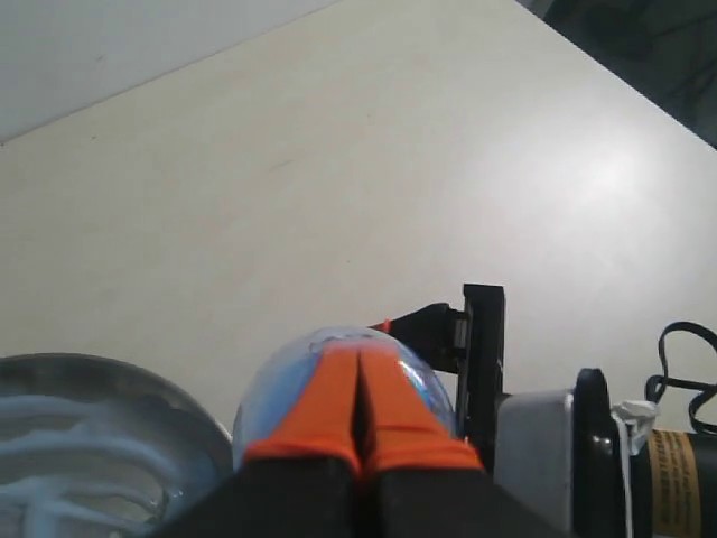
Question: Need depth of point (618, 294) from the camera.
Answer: Somewhere near 49.7 cm.

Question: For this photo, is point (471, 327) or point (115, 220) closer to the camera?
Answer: Point (471, 327) is closer to the camera.

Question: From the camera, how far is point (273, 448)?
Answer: 7.7 cm, roughly.

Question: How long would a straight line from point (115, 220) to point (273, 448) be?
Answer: Looks like 36.3 cm.

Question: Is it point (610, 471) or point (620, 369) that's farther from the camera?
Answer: Point (620, 369) is further away.

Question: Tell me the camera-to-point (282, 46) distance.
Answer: It's about 53.8 cm away.

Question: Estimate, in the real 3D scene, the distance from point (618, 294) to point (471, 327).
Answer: It comes to 31.4 cm.

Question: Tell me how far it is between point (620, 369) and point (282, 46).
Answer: 42.0 cm or so.

